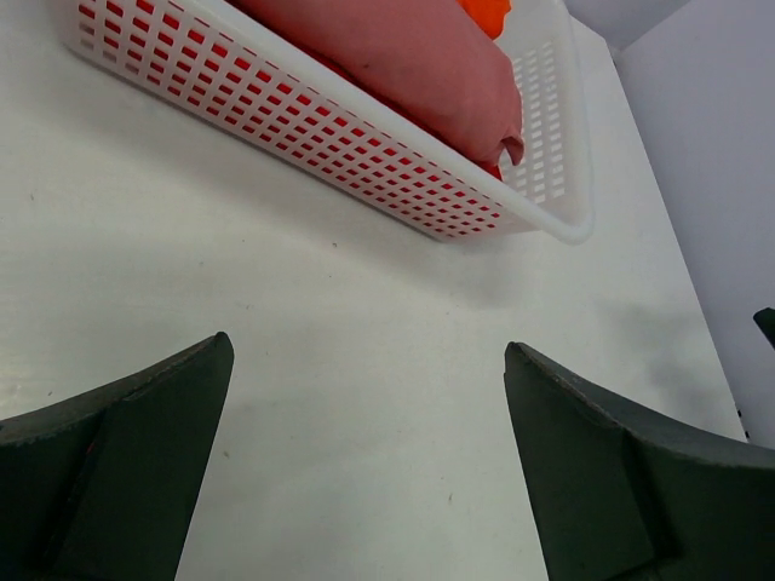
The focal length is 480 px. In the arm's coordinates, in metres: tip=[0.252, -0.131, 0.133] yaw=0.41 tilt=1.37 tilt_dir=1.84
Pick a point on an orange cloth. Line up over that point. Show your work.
Orange cloth: at (491, 18)
Going straight down, the gripper lands at: (230, 409)
Offset right in the image: about 0.105 m
Offset up in the image: about 0.273 m
Image right, in the arm's axes = (cos(yaw), sin(yaw)) = (cos(0.41), sin(0.41)) = (0.917, 0.399)
Image up, in the arm's axes = (-sin(yaw), cos(yaw)) = (-0.399, 0.917)
Move = offset right * image right + offset up * image up = 0.105 * (0.917, 0.399) + 0.273 * (-0.399, 0.917) = (-0.013, 0.292) m
Target = tip + move = (0.252, -0.131) + (-0.013, 0.292) = (0.239, 0.161) m
Distance to move = sqrt((-0.013)^2 + 0.292^2) = 0.292 m
Already lined up (within 0.02 m)? 0.292 >= 0.02, so no
